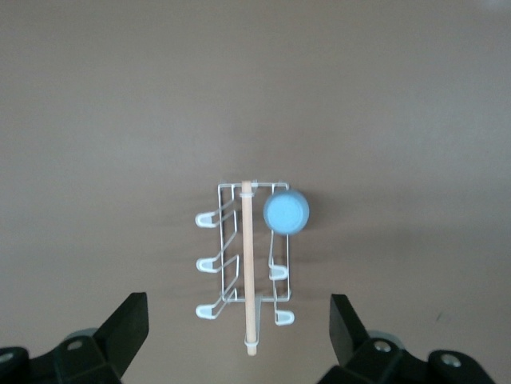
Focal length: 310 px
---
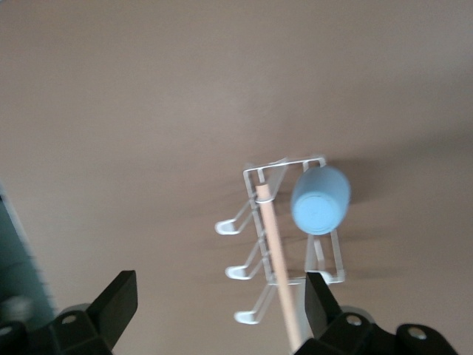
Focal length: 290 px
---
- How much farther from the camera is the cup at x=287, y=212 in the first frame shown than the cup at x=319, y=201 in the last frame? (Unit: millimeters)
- 120 mm
